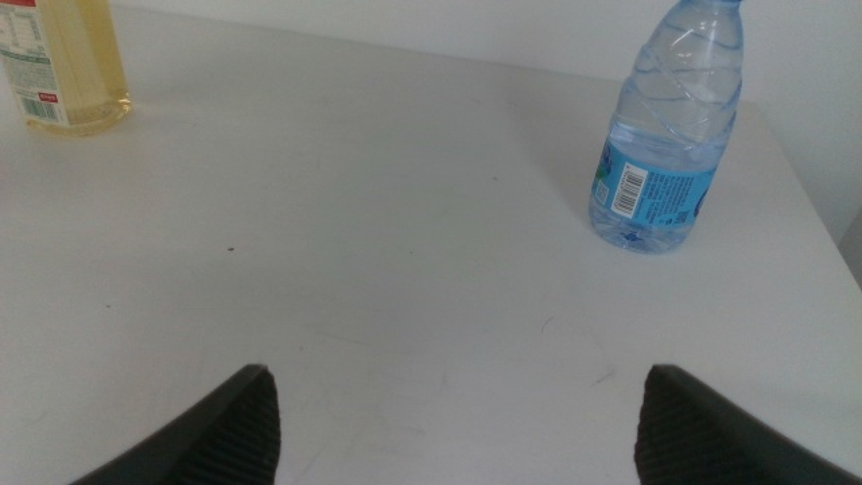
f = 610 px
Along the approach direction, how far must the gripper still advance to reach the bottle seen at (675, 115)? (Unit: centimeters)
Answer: 22.7 cm
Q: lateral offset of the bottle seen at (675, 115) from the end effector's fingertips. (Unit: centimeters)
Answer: right by 12.2 cm
